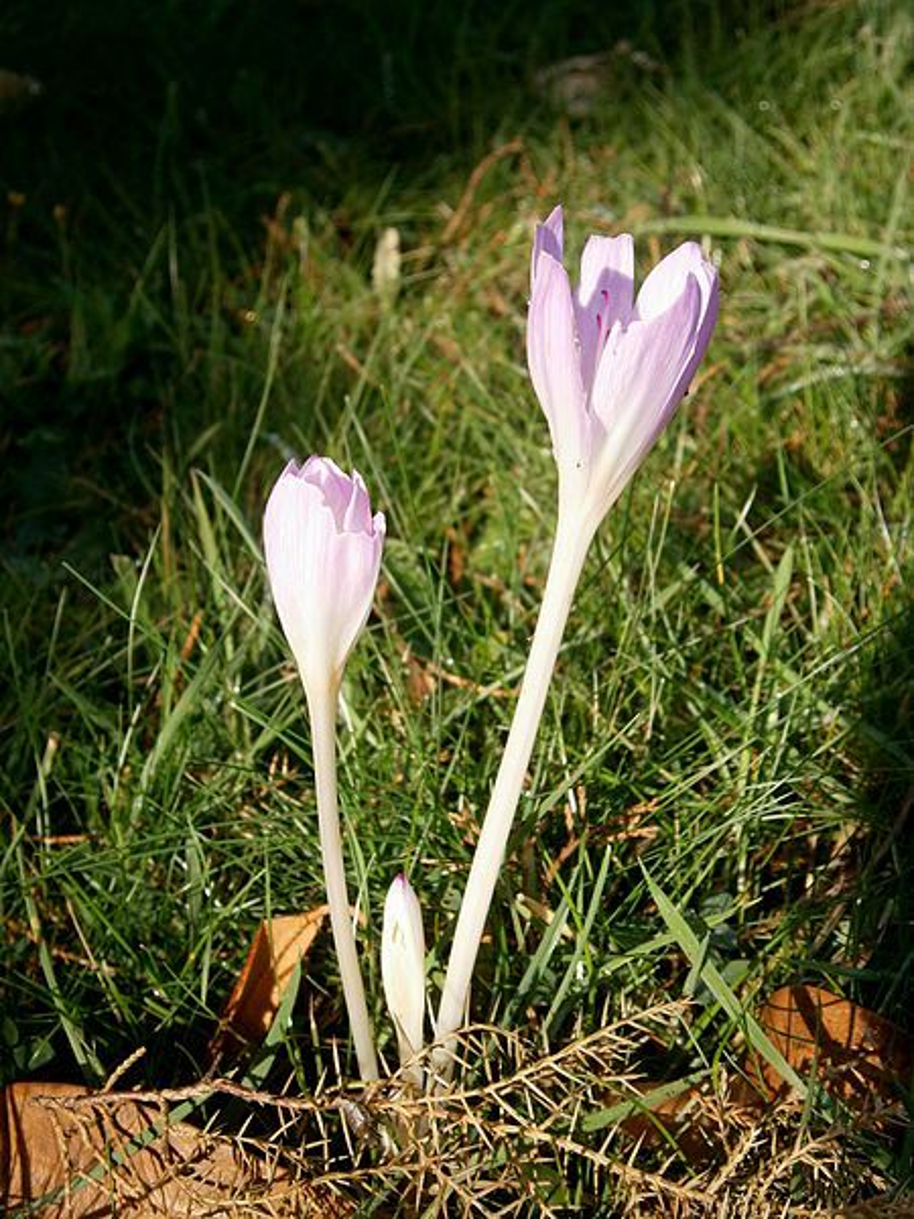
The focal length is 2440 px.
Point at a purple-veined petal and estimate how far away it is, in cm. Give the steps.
Position in the image: (642, 387)
Opposite edges: (602, 510), (689, 275)
Apparent size = √((689 − 602)² + (510 − 275)²) = 251 px
Real size ≈ 4.8 cm
Depth = focal length × real size / apparent size = 2440 × 4.8 / 251 = 46.7 cm
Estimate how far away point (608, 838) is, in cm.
59.8
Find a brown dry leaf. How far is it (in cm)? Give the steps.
Position in the image: (265, 980)
Opposite edges: (214, 1059), (317, 907)
Apparent size = √((317 − 214)² + (1059 − 907)²) = 184 px
Real size ≈ 4.3 cm
Depth = focal length × real size / apparent size = 2440 × 4.3 / 184 = 57.0 cm
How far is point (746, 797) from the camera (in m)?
0.596
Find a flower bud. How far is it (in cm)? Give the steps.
Position in the image: (321, 563)
Opposite edges: (319, 458), (323, 687)
Apparent size = √((323 − 319)² + (687 − 458)²) = 229 px
Real size ≈ 4.5 cm
Depth = focal length × real size / apparent size = 2440 × 4.5 / 229 = 47.9 cm
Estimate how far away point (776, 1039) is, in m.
0.562
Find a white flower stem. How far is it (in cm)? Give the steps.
Position in the image: (510, 781)
Opposite edges: (437, 1077), (579, 517)
Apparent size = √((579 − 437)² + (1077 − 517)²) = 578 px
Real size ≈ 11.7 cm
Depth = focal length × real size / apparent size = 2440 × 11.7 / 578 = 49.4 cm
